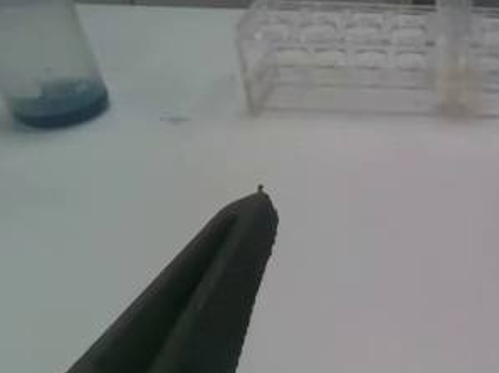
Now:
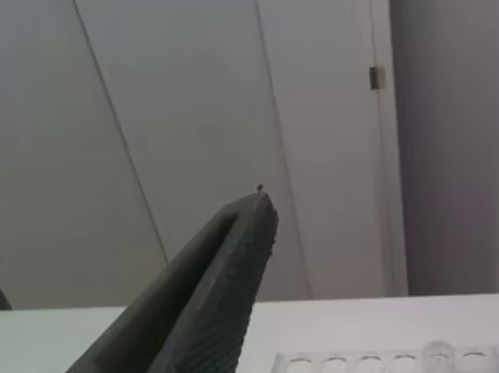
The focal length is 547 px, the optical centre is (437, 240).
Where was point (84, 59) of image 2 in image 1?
out of view
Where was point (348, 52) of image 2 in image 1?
out of view
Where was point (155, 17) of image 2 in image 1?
out of view
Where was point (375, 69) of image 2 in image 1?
out of view
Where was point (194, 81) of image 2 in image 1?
out of view
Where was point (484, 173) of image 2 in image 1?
out of view
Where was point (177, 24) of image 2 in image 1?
out of view
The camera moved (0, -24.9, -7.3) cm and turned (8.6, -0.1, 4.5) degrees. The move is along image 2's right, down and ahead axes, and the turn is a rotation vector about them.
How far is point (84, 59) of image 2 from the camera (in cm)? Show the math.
Match in image 1: out of view, so can't triangulate
Estimated depth ≈ 124.4 cm
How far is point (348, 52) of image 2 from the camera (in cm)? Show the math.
Match in image 1: out of view, so can't triangulate
Estimated depth ≈ 104.0 cm
